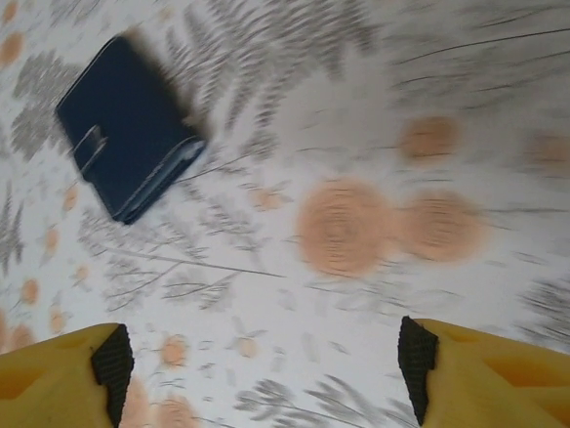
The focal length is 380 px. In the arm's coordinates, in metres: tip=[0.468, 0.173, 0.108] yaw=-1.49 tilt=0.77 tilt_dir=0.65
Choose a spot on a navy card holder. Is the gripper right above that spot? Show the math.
Navy card holder: pixel (119, 114)
Where the gripper would land: (356, 303)
Offset right in the picture ≈ -0.134 m
Offset up in the picture ≈ 0.109 m
Picture right, in the arm's axes = (cos(yaw), sin(yaw)) = (cos(-1.49), sin(-1.49)) = (0.081, -0.997)
Picture up, in the arm's axes = (-sin(yaw), cos(yaw)) = (0.997, 0.081)
Move = offset right * picture right + offset up * picture up = -0.134 * (0.081, -0.997) + 0.109 * (0.997, 0.081) = (0.098, 0.142) m
Target = tip + move = (0.468, 0.173) + (0.098, 0.142) = (0.566, 0.315) m
Distance to move = sqrt(0.098^2 + 0.142^2) = 0.173 m
Lined up (within 0.02 m)? 0.173 >= 0.02, so no
